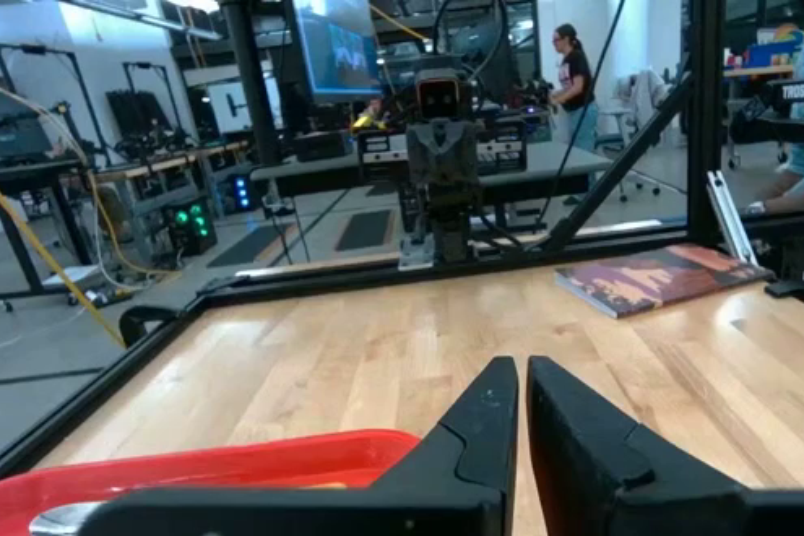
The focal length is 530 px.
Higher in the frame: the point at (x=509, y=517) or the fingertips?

In the frame, the fingertips appear higher than the point at (x=509, y=517).

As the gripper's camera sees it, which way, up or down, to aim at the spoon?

It's down.

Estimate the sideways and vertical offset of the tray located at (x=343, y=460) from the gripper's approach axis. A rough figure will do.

Move 4 inches left and 7 inches down.

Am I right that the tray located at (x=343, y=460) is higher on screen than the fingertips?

No.

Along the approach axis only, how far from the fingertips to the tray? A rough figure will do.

Approx. 9 inches.

